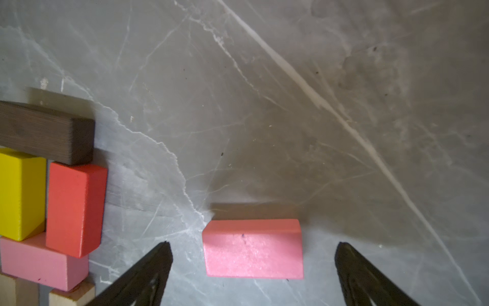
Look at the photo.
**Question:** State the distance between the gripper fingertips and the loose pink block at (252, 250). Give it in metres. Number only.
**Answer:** 0.009

